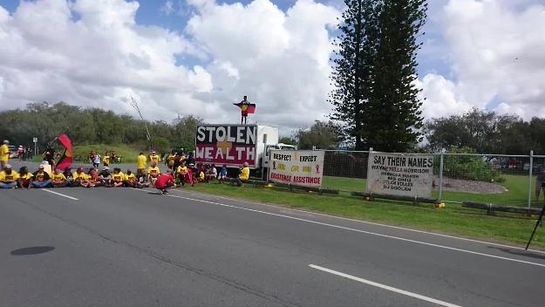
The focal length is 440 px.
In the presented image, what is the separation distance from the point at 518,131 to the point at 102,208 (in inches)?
2906

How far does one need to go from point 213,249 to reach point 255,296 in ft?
7.97

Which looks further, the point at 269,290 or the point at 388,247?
the point at 388,247

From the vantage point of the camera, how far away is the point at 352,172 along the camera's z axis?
18932 millimetres

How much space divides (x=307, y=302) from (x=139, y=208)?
331 inches

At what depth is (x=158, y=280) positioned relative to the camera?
5648 millimetres

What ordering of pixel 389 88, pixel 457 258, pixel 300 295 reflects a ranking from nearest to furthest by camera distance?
pixel 300 295 < pixel 457 258 < pixel 389 88

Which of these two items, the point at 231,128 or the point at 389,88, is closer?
the point at 231,128

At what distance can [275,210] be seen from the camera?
44.7 ft

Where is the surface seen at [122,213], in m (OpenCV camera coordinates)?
(-3.84, 1.53, 11.32)

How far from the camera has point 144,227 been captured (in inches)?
369

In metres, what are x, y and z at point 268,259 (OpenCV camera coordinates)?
(-0.07, 1.66, 6.93)

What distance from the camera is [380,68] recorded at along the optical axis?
3593cm

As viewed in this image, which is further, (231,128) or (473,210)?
(231,128)

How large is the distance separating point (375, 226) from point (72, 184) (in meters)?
13.4

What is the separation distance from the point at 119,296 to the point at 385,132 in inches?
1298

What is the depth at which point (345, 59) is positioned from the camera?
4074 cm

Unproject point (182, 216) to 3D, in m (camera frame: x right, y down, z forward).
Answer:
(-2.26, 1.59, 11.15)

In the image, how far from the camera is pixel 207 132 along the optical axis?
25.0m

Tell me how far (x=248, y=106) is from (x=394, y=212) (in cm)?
1358

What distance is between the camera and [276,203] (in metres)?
15.8

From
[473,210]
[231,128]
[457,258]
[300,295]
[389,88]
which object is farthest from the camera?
[389,88]

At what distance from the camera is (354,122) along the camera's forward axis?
41007 millimetres
